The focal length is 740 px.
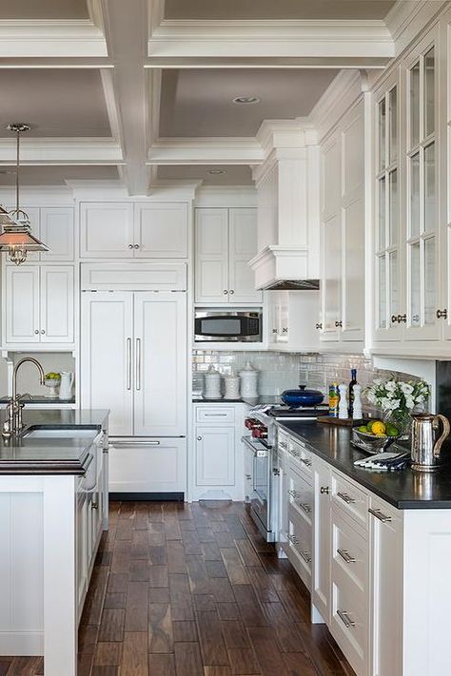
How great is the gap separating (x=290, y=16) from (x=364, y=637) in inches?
101

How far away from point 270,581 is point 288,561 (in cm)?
40

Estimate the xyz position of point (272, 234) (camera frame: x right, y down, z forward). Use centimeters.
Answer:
(33, -72, 512)

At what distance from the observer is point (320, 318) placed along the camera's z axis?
4801 millimetres

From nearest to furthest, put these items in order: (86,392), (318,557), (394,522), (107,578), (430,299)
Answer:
(394,522)
(430,299)
(318,557)
(107,578)
(86,392)

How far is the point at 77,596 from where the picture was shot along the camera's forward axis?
3.21 meters

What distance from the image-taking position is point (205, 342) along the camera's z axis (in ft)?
22.1

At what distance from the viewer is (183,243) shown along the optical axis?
6566 mm

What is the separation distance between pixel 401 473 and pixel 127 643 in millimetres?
1592

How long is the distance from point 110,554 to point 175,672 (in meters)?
1.80

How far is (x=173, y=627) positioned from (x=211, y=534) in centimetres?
177

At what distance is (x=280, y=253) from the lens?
4.77 m

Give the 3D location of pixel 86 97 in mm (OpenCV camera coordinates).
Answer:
(-798, -1378, 4238)

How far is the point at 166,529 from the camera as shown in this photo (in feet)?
18.3

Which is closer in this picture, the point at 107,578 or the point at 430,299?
the point at 430,299

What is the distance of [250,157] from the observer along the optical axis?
5.25 meters

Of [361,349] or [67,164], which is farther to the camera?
[67,164]

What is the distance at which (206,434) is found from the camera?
21.5ft

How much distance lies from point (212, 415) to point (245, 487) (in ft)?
2.28

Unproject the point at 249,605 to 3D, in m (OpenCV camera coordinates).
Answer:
(0.13, 1.43, 3.97)

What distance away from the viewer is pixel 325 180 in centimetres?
462

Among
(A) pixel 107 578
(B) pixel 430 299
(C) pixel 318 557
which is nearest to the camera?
(B) pixel 430 299

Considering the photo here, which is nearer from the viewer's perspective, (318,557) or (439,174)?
(439,174)
